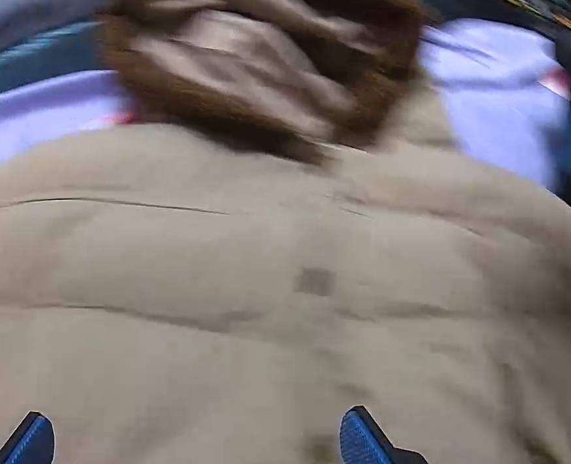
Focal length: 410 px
Need depth of the tan puffer jacket near column 198, row 305 from the camera.
Roughly 22.4 cm from the viewpoint.
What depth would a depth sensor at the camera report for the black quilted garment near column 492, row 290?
I'd need a view that shows the black quilted garment, and this one doesn't.
Any brown fur-trimmed hood in view? Yes or no?
yes
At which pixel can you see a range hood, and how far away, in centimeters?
I don't see the range hood anywhere in the frame.
